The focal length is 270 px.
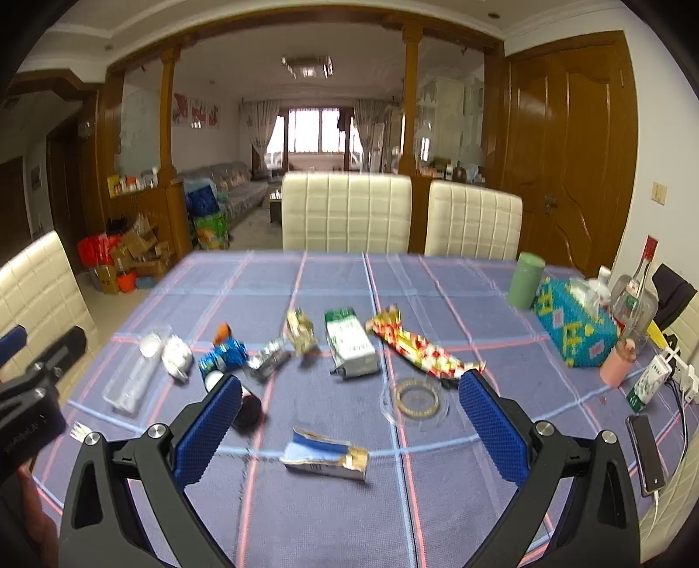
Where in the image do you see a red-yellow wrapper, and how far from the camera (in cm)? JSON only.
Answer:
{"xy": [420, 348], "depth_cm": 39.0}

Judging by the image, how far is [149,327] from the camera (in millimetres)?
399

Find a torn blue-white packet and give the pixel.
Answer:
(326, 455)

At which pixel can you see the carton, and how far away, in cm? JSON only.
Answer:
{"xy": [352, 343], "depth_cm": 35.0}

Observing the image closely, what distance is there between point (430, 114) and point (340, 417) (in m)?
2.864

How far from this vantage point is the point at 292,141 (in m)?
4.904

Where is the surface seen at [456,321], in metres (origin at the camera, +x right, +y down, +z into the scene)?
(0.199, 0.047, 0.471)

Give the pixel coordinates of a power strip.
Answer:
(685, 377)

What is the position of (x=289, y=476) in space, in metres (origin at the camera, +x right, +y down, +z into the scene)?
(-0.061, 0.182, 0.223)

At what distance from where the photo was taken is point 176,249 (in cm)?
212.3

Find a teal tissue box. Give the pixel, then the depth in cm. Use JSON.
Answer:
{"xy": [577, 323], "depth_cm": 34.5}

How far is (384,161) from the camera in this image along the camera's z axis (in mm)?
5031

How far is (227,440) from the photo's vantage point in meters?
0.249

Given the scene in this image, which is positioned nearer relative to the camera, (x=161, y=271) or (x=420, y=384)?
(x=420, y=384)

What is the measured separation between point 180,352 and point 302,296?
0.262 meters

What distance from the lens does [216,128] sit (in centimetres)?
383.4

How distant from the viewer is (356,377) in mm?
351

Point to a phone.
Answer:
(647, 455)

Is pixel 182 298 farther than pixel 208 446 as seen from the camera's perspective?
Yes

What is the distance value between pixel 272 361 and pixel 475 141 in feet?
8.673

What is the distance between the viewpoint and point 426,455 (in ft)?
0.819

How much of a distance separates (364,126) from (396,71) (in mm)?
1832

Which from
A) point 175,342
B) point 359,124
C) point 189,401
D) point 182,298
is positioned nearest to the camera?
point 189,401
